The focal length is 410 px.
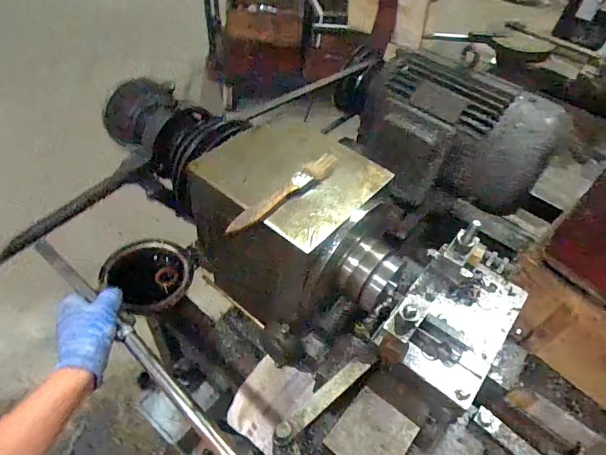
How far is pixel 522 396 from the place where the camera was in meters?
0.49

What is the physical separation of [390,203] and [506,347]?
0.915 ft

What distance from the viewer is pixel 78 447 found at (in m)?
1.16

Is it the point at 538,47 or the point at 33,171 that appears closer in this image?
the point at 33,171

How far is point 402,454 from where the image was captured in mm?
399

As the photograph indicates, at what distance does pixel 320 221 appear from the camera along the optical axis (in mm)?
409

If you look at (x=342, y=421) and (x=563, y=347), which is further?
(x=563, y=347)

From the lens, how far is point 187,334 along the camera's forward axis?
645mm

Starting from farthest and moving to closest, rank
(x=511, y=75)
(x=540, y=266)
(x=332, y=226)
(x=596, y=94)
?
(x=511, y=75)
(x=596, y=94)
(x=540, y=266)
(x=332, y=226)

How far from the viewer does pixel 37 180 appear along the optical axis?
0.52 m

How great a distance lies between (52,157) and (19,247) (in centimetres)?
12.9

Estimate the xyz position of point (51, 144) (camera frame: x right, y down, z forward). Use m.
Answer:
(-0.325, -0.108, 0.535)

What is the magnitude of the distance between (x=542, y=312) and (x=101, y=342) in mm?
590

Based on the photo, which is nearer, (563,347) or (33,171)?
(33,171)

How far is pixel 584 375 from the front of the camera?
586mm

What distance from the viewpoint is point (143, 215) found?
2.206ft

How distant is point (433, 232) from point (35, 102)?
23.28 inches

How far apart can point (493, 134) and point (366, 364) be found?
40.0 cm

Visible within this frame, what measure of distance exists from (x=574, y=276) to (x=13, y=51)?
0.72m

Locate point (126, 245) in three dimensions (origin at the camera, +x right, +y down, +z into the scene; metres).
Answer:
(-0.281, 0.028, 0.659)

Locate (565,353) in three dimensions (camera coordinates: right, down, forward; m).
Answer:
(0.384, 0.184, 0.595)

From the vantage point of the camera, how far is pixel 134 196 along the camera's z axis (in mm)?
651

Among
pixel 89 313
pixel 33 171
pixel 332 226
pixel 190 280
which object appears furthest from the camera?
pixel 190 280
